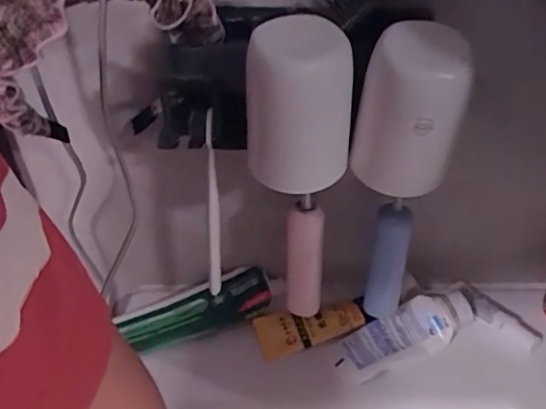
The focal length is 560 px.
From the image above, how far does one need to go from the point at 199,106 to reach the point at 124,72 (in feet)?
0.278

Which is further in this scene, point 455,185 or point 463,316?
point 463,316

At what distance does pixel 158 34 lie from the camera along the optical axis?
1.254ft

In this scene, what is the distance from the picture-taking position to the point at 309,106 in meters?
0.300

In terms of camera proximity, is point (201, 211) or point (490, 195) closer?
point (490, 195)

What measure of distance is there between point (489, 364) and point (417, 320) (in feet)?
0.245

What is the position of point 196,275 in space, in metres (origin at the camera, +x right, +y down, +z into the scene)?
(-0.083, 0.076, 0.611)

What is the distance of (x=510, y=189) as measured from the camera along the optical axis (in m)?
0.488

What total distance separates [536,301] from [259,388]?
30.6 centimetres

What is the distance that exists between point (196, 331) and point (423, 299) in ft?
0.744

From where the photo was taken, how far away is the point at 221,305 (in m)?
0.579

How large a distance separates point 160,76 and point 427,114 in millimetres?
196

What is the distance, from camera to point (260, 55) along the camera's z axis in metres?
0.316

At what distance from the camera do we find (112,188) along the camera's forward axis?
1.752 ft

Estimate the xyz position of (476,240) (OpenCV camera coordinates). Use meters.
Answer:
(0.208, 0.037, 0.563)

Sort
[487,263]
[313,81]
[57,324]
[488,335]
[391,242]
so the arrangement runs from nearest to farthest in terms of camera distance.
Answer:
[57,324] < [313,81] < [391,242] < [488,335] < [487,263]

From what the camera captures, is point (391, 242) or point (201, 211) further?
point (201, 211)

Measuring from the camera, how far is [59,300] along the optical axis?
0.254 m

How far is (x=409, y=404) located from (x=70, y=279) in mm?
349

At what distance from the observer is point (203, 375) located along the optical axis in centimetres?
52.5

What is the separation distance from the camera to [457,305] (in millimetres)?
546

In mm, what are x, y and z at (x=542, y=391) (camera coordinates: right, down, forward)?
(237, 164, 486)

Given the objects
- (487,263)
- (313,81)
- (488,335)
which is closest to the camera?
(313,81)
